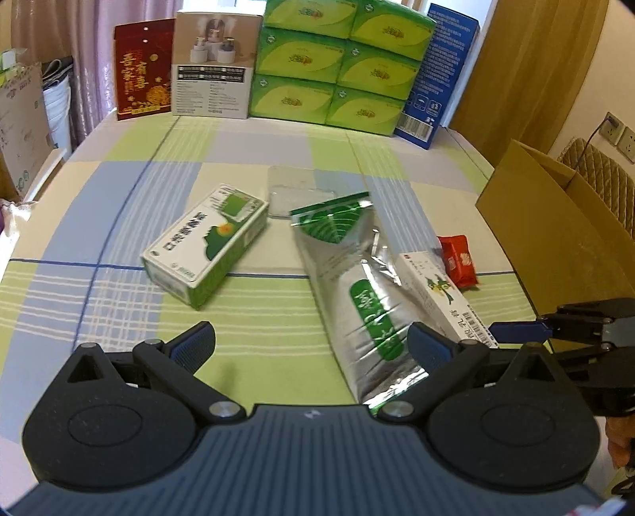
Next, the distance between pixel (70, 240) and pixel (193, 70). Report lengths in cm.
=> 30.8 centimeters
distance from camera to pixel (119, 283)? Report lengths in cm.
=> 21.3 centimeters
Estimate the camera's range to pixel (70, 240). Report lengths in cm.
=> 22.5 centimeters
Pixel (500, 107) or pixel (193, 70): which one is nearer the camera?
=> Pixel (193, 70)
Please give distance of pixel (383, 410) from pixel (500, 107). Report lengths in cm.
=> 86.4 centimeters
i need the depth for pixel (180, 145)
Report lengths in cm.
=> 36.3 centimeters
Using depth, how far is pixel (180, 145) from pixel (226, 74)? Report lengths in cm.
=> 13.6 centimeters
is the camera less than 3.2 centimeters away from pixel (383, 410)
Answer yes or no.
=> No
